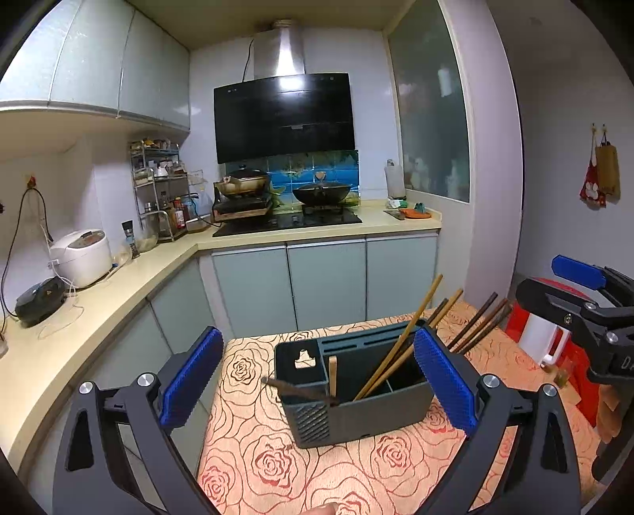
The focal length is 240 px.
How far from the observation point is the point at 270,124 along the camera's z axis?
1273 millimetres

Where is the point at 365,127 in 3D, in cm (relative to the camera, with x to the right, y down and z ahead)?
(32.6, -89.3, 141.2)

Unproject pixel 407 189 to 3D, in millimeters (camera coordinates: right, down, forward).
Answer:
(593, -474, 1460)

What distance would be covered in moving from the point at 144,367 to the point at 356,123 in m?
1.696

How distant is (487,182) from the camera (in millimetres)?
751

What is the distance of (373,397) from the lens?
0.256 metres

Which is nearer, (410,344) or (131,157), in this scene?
(410,344)

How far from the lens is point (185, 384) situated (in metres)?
0.073

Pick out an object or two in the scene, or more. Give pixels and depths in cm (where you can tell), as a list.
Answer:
- dark grey utensil holder [383, 414]: 27.5 cm
- dark stick [301, 390]: 20.8 cm
- rose-patterned cloth [257, 456]: 27.5 cm
- black range hood [283, 119]: 126.7 cm
- wok [321, 192]: 115.5 cm
- white rice cooker [81, 256]

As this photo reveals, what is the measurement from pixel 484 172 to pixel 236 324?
1379 millimetres

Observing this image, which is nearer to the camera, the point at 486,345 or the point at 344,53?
the point at 486,345

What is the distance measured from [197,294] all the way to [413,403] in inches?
41.43

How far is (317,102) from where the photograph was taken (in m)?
1.235

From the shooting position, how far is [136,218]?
1.053 meters

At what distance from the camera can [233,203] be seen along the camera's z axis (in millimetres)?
1186

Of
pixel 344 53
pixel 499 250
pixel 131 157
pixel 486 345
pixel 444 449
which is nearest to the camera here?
pixel 444 449

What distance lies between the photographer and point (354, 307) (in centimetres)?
123.4

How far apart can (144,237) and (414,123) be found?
1.636 m
